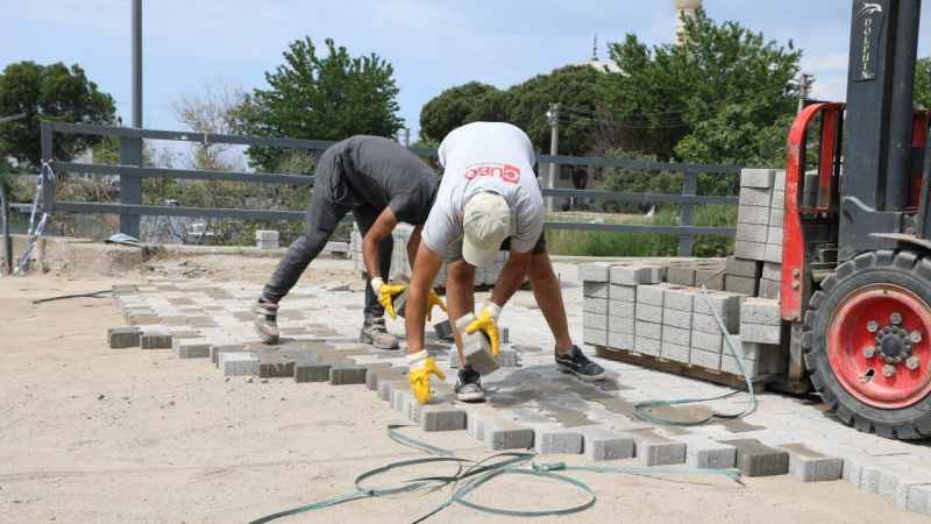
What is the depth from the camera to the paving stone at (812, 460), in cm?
338.5
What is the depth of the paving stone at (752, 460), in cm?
341.6
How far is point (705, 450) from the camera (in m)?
3.455
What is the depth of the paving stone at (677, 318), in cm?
488.3
